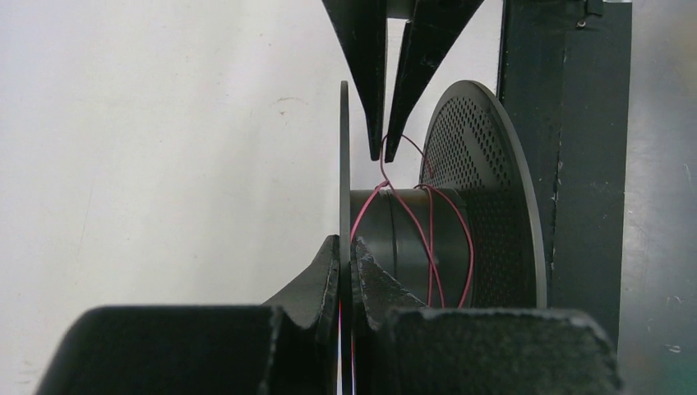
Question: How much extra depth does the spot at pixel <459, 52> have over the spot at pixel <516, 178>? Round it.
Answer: Roughly 11 in

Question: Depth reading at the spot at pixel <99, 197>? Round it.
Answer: Roughly 16 in

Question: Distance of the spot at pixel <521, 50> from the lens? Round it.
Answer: Roughly 15 in

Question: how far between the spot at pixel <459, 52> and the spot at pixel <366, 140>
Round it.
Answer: Roughly 6 in

